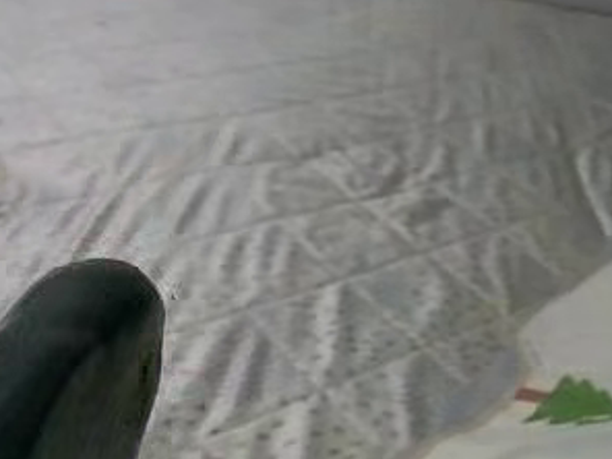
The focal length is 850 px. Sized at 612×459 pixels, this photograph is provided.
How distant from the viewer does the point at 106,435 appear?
0.280 feet

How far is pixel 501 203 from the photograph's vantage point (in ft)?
2.649

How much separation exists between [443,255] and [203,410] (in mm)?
275

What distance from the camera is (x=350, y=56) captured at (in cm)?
104.2

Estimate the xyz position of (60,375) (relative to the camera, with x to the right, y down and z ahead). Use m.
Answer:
(-0.021, 0.013, 0.075)

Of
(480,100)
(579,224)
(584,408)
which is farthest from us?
(480,100)

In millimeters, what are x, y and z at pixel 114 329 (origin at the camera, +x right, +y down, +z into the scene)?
(-19, 10, 87)

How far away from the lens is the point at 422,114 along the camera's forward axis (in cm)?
93.7

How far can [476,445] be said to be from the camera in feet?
1.295

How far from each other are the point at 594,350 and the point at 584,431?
6.4 centimetres

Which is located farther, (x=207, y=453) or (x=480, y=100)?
(x=480, y=100)

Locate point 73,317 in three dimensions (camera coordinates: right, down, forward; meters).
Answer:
(-0.022, 0.009, 0.084)

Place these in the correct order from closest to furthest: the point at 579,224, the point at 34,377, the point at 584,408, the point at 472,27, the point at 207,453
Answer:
1. the point at 34,377
2. the point at 584,408
3. the point at 207,453
4. the point at 579,224
5. the point at 472,27

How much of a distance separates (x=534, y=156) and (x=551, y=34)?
384 millimetres

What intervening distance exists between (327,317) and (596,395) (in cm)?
26.5

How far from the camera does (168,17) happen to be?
1.054m

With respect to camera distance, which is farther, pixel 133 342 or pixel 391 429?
pixel 391 429

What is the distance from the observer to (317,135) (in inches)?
34.10

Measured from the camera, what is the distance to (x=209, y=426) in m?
0.531

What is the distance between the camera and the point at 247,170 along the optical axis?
0.790 meters

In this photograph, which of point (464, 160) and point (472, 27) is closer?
point (464, 160)

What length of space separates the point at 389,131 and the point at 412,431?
41.7cm

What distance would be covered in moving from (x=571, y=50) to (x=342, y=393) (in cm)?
77.7
